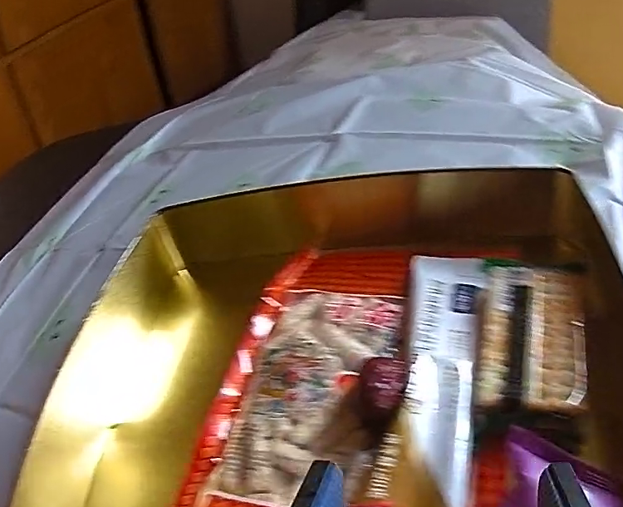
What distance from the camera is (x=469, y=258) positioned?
0.286m

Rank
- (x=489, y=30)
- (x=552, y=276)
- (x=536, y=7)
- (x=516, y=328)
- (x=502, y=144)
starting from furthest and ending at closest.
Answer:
(x=536, y=7), (x=489, y=30), (x=502, y=144), (x=552, y=276), (x=516, y=328)

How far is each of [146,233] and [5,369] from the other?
0.165 meters

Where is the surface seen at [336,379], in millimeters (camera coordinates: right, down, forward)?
(11, 59, 235)

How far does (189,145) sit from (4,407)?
33.8 cm

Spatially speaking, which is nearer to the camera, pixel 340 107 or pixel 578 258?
pixel 578 258

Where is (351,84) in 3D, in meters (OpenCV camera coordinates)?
(0.037, -0.191, 0.555)

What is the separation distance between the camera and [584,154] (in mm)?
370

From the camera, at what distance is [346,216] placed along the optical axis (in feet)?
1.063

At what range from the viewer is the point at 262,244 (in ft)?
1.136

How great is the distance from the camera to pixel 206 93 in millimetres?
1335

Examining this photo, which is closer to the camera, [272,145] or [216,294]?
[216,294]

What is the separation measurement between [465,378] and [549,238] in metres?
0.134

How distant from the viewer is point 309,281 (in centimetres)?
30.9

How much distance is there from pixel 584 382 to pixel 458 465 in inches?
2.60

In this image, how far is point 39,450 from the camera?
0.694 feet

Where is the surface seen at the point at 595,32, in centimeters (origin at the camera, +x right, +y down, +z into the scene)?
(49.9, -44.6, 79.8)

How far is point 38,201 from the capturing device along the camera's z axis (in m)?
0.593

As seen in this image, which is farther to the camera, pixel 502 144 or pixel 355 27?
pixel 355 27

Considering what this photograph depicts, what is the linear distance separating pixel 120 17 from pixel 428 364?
110.0 cm

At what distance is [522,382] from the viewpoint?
195mm

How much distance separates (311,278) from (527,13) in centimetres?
81.8

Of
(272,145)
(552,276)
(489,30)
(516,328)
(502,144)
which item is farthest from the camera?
(489,30)
